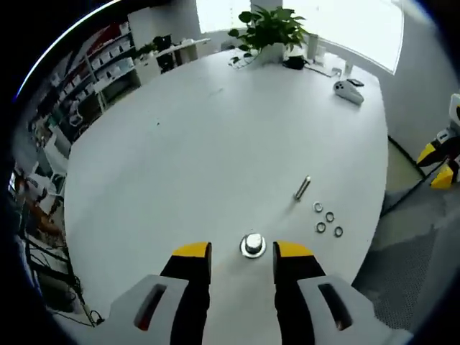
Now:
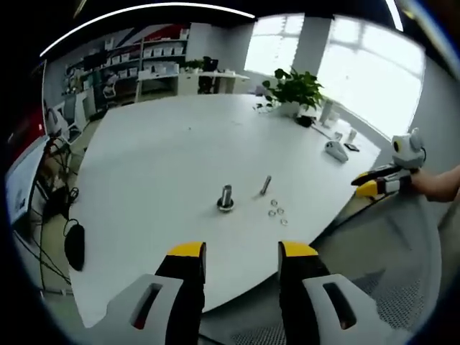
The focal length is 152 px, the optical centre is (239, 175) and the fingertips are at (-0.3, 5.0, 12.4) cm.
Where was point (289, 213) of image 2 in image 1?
[339, 214]
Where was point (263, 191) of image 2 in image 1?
[298, 195]
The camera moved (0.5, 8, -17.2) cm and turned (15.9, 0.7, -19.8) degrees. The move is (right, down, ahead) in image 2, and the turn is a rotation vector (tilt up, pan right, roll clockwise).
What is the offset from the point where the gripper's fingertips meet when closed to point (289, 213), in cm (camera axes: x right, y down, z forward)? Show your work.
In image 1: (339, 214)
Lens distortion: too large to triangulate
Estimated depth ≈ 35.8 cm
Right of the camera ≈ 12.3 cm
Down from the camera ≈ 9.5 cm
Offset = (right, down, depth) − fingertips = (12.3, 9.5, 35.8) − (-0.3, 5.0, 12.4) = (12.6, 4.5, 23.4) cm
Would the fingertips close on that exact spot? no
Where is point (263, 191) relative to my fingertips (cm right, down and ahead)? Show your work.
In image 1: (298, 195)
Lens distortion: small
With the camera's turn undone = (298, 195) rotated by (-15.9, -0.7, 19.8) degrees = (283, 261)
Disparity in y = 261 − 191 = 70 px
Pixels from centre = 261 − 175 = 86 px
Depth = (focal length × move down − pixels from centre × move ahead) ÷ disparity = (152 × 8 − 86 × (-17.2)) ÷ 70 = (1216 − (-1479.2)) ÷ 70 = 2695.2 ÷ 70 = 38.5 cm
Right of the camera ≈ 6.0 cm
Down from the camera ≈ 4.2 cm
Offset = (right, down, depth) − fingertips = (6.0, 4.2, 38.5) − (-0.3, 5.0, 12.4) = (6.3, -0.8, 26.1) cm
Would the fingertips close on that exact spot? no
